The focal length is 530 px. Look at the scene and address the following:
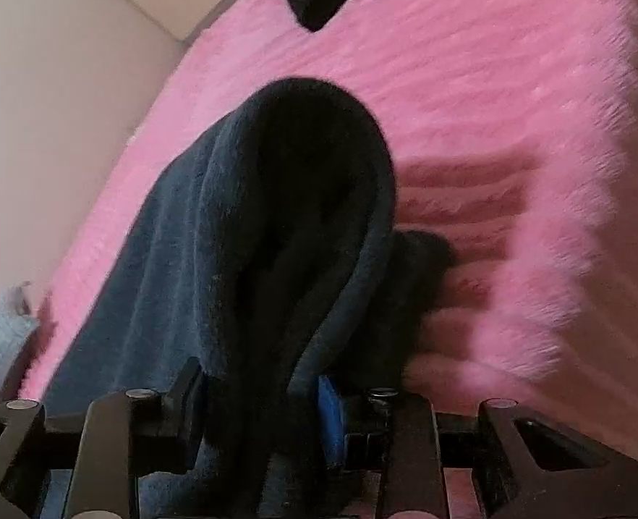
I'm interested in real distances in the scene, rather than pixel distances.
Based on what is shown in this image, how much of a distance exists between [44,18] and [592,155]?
163.9 cm

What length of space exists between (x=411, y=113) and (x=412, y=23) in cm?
9.7

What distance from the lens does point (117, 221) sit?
85.5 centimetres

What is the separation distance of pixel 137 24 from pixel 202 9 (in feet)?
0.991

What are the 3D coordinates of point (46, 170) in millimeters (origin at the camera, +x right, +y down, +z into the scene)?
(-781, -254, 1418)

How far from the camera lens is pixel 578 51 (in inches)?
7.47

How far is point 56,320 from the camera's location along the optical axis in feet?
2.845

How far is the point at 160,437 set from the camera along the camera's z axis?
88 millimetres

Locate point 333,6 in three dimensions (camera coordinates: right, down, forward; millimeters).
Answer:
(19, -242, 487)

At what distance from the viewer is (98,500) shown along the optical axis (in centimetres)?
6.0

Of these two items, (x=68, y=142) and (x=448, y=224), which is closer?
(x=448, y=224)

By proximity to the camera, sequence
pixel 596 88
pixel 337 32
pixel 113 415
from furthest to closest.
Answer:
pixel 337 32
pixel 596 88
pixel 113 415

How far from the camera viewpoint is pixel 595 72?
0.585 ft

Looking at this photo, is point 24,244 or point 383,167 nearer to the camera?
point 383,167

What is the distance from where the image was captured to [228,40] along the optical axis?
908mm

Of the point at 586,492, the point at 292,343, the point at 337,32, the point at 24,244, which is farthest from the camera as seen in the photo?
the point at 24,244

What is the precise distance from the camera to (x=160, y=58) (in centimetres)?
155.1

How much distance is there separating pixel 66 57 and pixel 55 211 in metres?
0.463

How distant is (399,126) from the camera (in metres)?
0.279

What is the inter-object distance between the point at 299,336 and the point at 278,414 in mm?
19

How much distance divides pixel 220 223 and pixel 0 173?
152.5cm

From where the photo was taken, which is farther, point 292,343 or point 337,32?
point 337,32

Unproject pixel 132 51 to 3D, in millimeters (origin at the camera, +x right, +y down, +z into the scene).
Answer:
(-560, -636, 1505)
